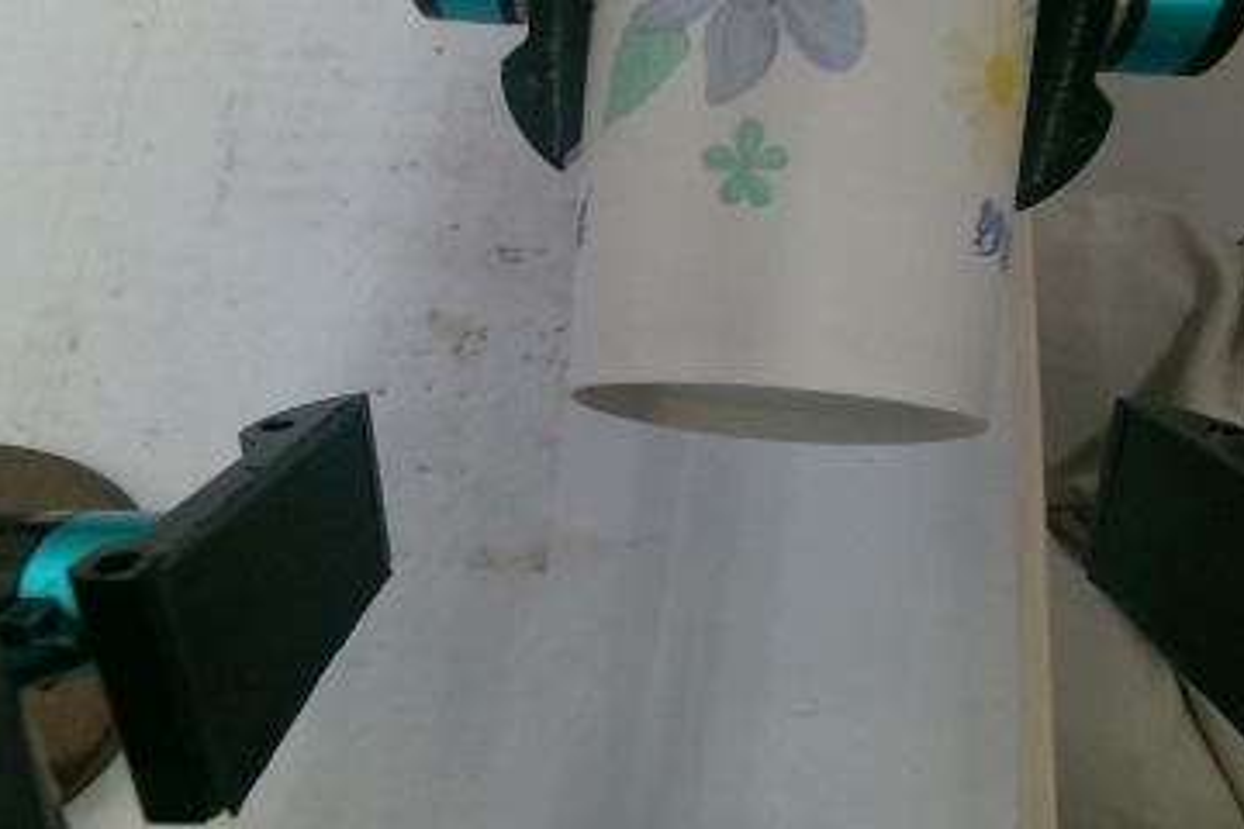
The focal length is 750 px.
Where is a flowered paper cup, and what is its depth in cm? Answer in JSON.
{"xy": [806, 122], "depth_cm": 7.5}
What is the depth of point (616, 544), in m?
0.22
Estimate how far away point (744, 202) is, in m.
0.08
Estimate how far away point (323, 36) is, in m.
0.26
